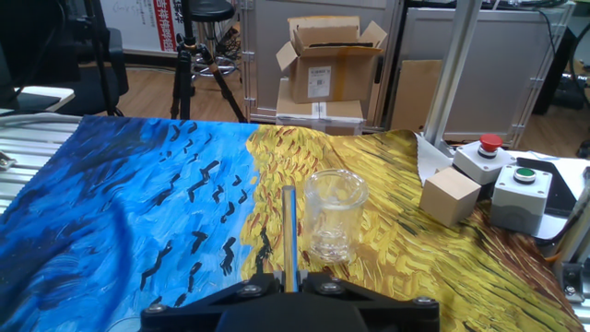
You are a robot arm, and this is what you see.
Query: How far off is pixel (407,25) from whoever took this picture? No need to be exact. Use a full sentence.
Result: The distance from the camera to pixel (407,25) comes out to 185 centimetres.
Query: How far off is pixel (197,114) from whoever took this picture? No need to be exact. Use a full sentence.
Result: The distance from the camera to pixel (197,114) comes out to 254 centimetres.
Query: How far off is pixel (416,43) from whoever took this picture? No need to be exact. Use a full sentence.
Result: The distance from the camera to pixel (416,43) comes out to 190 centimetres.
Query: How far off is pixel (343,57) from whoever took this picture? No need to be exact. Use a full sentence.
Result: The distance from the camera to pixel (343,57) comes out to 181 centimetres.
